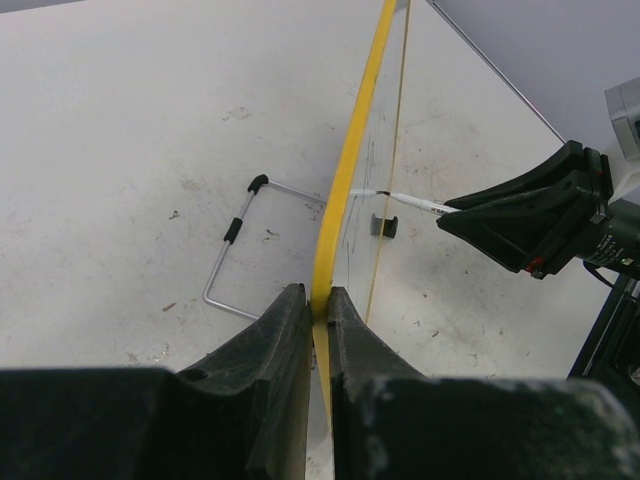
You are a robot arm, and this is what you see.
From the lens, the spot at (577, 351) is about 539 millimeters away.
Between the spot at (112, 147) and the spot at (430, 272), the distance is 366 millimeters.
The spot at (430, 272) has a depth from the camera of 507 millimeters.
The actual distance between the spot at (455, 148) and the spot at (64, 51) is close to 503 millimeters.
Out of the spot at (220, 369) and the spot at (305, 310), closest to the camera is the spot at (220, 369).
